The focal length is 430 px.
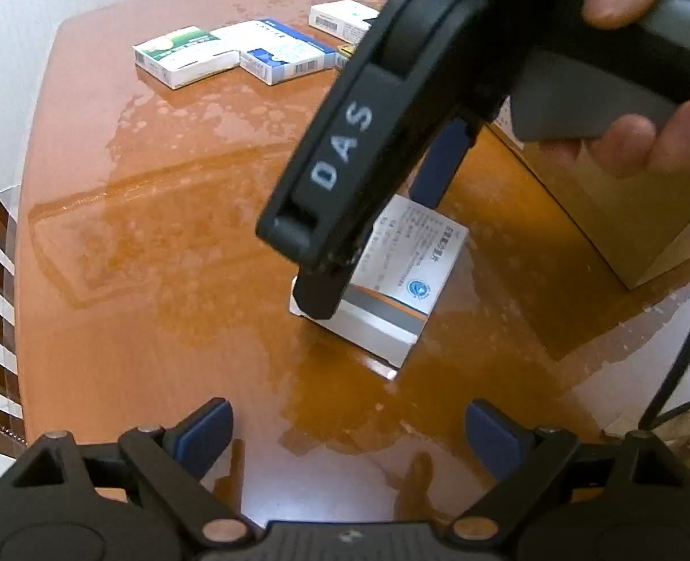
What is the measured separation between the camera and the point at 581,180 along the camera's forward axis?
0.247 meters

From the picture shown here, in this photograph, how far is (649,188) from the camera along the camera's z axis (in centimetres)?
19.7

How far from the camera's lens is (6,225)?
0.445 m

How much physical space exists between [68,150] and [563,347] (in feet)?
1.161

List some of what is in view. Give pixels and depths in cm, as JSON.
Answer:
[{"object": "green-and-white box", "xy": [183, 56], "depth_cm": 31.1}, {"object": "cardboard box", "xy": [635, 217], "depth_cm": 21.3}, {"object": "white box", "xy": [343, 19], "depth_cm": 38.1}, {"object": "blue-and-white box", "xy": [286, 54], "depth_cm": 32.7}]

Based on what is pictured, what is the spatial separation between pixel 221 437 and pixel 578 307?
0.672 feet

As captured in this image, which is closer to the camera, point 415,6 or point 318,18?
point 415,6

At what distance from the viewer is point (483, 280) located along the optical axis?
22.6 centimetres

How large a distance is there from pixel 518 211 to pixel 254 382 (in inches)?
7.84

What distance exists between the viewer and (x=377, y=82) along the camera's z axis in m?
0.082

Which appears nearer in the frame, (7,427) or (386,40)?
(386,40)

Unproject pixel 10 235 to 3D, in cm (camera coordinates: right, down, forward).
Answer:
(-21.3, -3.2, 20.9)

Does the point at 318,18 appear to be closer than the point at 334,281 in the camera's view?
No

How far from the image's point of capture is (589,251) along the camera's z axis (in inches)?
9.96

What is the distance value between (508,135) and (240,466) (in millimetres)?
291

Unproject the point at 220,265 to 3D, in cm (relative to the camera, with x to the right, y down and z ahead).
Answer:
(-6.4, -0.8, 21.2)

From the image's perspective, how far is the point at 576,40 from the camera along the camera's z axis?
91 mm

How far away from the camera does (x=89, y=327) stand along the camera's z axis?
0.182 metres
